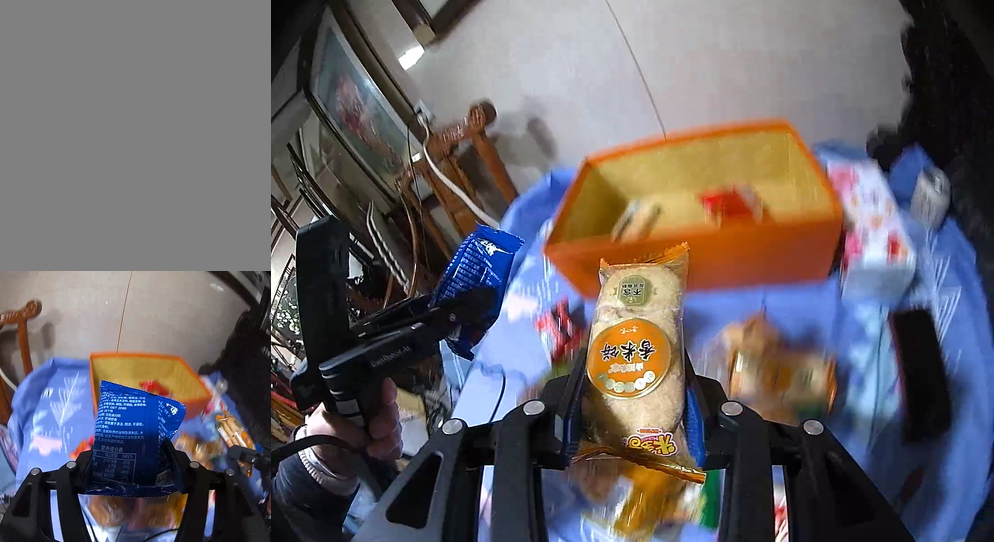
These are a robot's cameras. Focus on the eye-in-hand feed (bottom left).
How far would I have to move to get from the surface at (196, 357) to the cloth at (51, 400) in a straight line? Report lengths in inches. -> about 25.9 inches
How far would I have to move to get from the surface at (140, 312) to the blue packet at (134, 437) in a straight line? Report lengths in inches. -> about 18.2 inches
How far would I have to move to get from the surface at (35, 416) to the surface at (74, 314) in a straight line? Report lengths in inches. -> about 14.9 inches
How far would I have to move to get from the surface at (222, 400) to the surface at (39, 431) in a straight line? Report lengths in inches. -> about 23.8 inches
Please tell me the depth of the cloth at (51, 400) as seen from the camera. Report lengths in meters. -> about 0.353 meters
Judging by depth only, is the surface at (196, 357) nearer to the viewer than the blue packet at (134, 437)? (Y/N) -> N
